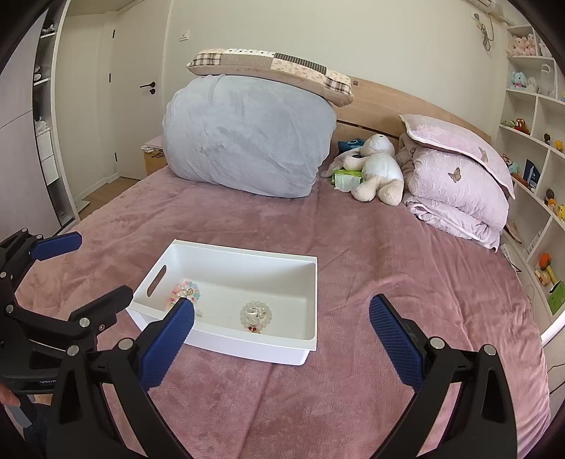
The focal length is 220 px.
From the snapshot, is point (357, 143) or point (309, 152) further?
point (357, 143)

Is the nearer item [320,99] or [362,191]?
[320,99]

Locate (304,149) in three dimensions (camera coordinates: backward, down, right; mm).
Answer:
(-578, -242, 64)

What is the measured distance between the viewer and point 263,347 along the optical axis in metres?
0.27

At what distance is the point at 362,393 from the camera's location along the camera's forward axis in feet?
0.84

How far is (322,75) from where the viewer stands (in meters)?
0.60

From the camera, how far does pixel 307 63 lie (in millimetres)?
594

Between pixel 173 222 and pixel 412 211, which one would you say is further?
pixel 412 211

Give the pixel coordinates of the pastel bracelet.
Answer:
(186, 290)

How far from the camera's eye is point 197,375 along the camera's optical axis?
0.894ft

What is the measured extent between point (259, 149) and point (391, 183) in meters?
0.51

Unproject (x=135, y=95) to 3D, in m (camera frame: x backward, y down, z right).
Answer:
(-1.364, -1.300, -1.367)

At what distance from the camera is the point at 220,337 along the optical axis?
0.26 metres

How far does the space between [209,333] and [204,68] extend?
863mm

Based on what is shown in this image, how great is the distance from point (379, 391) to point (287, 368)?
15.9cm

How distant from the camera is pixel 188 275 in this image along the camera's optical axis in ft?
1.42

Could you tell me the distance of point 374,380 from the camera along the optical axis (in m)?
0.27

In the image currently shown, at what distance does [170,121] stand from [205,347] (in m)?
0.67
